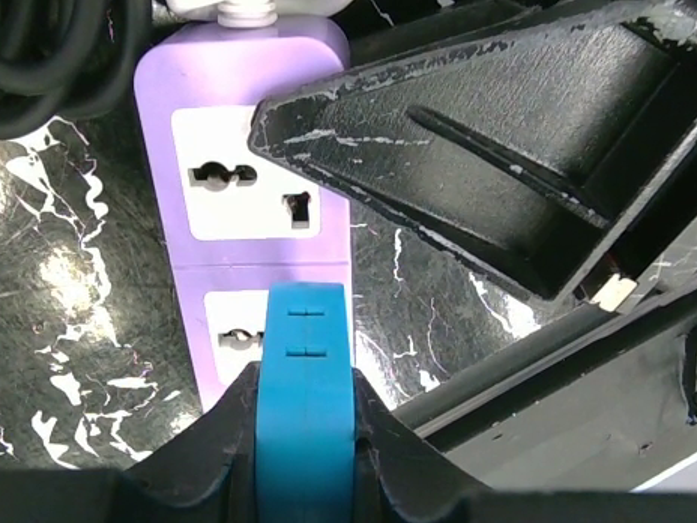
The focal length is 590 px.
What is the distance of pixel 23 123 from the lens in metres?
0.133

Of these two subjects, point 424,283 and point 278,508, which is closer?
point 278,508

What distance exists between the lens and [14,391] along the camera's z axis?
0.185m

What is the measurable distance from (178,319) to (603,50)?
14.5cm

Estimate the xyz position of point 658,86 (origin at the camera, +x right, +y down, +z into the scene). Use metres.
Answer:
(0.062, -0.035, 0.124)

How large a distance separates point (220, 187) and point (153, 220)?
0.045m

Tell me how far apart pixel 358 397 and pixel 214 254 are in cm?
6.0

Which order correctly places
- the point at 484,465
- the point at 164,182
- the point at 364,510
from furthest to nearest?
the point at 484,465, the point at 164,182, the point at 364,510

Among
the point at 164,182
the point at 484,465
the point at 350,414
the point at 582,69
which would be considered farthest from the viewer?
the point at 484,465

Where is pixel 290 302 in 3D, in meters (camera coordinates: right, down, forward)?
(-0.013, 0.009, 0.125)

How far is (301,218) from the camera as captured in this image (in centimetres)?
15.0

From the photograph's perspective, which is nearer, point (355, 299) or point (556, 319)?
point (355, 299)

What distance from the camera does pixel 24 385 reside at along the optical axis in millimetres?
186

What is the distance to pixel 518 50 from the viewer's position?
0.120m

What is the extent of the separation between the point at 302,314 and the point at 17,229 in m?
0.098

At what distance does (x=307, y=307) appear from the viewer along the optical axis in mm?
125

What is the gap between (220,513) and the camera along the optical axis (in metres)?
0.061

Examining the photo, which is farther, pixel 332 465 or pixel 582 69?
pixel 582 69

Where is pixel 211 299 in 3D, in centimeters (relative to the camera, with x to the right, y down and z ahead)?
(-3.8, 1.1, 16.0)

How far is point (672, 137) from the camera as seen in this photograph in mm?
119

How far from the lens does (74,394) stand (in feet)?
0.635

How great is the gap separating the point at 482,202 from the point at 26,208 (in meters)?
0.125

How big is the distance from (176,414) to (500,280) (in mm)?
134
